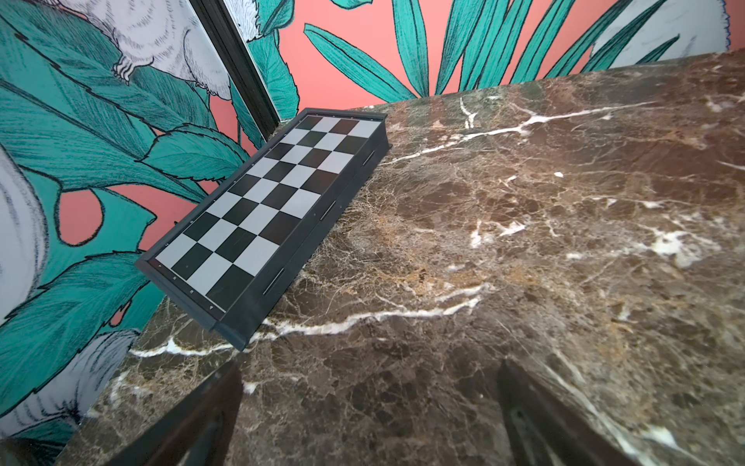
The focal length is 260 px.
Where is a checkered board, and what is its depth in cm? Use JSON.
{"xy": [229, 251], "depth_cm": 21.0}
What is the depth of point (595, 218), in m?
0.194
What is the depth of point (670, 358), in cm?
13.5
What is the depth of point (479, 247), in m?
0.201
